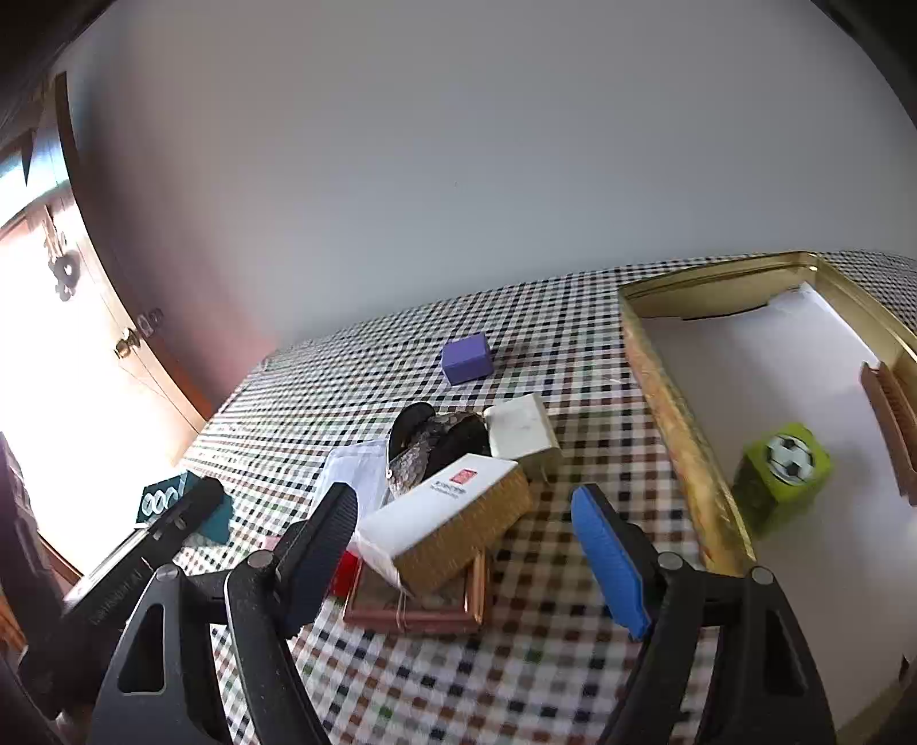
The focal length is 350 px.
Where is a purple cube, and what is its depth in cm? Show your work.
Position in the image: (466, 358)
Edges: (441, 367), (490, 352)
Span in the image = √((490 - 441)² + (367 - 352)²) = 51 px
Physical span ≈ 4.0 cm
Depth = focal length · physical span / span in the image = 350 · 4.0 / 51 = 27.5 cm
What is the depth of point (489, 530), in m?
0.15
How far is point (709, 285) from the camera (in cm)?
20.0
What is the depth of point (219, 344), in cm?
69.5
